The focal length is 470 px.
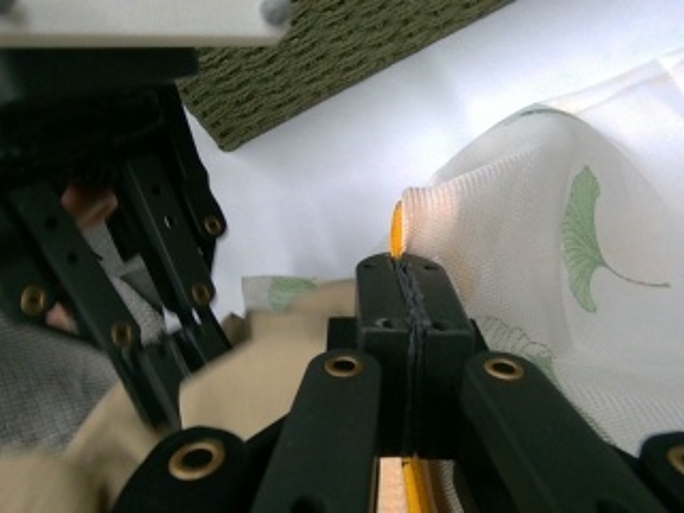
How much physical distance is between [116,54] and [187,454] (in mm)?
92

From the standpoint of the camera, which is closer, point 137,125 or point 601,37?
point 137,125

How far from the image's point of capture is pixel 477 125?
11.51 inches

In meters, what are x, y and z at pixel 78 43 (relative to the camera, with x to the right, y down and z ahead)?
(-0.051, -0.041, 0.090)

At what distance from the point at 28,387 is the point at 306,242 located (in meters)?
0.273

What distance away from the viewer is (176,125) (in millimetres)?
145

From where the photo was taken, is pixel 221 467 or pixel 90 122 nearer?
pixel 221 467

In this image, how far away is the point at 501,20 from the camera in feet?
1.085

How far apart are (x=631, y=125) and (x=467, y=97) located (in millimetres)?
99

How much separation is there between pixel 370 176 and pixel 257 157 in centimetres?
9.2

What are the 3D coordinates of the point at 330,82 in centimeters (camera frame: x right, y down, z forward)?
(-0.8, -12.6, 33.5)

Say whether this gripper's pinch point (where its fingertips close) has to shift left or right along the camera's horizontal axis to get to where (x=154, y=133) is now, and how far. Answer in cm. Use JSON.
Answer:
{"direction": "left", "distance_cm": 6.8}

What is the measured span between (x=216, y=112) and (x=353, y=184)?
0.109 m

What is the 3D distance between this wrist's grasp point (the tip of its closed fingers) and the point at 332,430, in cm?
5.7

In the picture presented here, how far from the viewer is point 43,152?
11.9 cm

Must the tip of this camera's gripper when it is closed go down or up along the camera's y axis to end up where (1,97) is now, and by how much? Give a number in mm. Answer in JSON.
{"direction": "up", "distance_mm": 41}

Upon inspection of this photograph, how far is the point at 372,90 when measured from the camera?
336mm

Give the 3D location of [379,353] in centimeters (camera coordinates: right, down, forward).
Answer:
(0.6, 1.7, 7.9)

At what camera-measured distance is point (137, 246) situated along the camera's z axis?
15.1 cm

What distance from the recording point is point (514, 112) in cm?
28.8

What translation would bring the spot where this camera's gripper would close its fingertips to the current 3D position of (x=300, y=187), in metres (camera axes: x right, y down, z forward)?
(-0.039, -0.055, 0.202)

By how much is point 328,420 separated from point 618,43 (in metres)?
0.330

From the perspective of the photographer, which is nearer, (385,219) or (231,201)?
(385,219)

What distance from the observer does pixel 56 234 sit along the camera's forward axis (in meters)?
0.127

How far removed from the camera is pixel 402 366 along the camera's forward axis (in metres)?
0.079

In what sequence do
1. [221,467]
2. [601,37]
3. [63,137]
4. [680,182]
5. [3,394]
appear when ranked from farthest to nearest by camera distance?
[3,394], [601,37], [680,182], [63,137], [221,467]

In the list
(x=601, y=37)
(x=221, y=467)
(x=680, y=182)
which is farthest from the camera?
(x=601, y=37)
